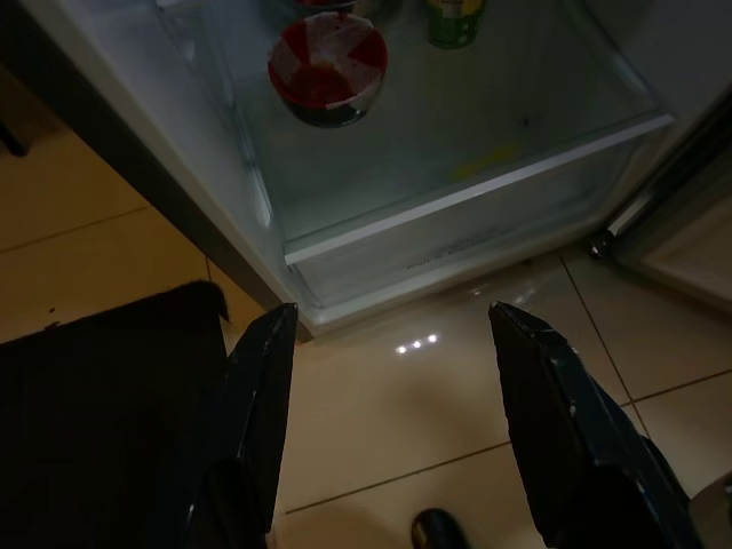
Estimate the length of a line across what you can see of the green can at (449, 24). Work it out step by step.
Actual size ~ 5.5 cm
Edge pixels: (428, 24), (478, 24)
Apparent size = 478 - 428 = 50 px
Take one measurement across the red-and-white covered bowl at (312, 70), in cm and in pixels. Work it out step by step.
Actual size ~ 12.0 cm
Edge pixels: (268, 70), (386, 70)
Apparent size = 386 - 268 = 118 px
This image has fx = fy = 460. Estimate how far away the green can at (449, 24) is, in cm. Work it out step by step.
Distance = focal length * actual size / apparent size = 460 * 5.5 / 50 = 50.6 cm
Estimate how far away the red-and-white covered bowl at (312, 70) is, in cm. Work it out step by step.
Distance = focal length * actual size / apparent size = 460 * 12.0 / 118 = 46.8 cm
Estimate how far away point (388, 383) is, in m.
0.730
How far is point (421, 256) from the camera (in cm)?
62.3
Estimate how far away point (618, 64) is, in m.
0.523
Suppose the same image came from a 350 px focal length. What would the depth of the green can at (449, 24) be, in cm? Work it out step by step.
Distance = focal length * actual size / apparent size = 350 * 5.5 / 50 = 38.5 cm
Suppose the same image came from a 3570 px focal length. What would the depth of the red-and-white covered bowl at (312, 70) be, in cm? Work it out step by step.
Distance = focal length * actual size / apparent size = 3570 * 12.0 / 118 = 363.1 cm
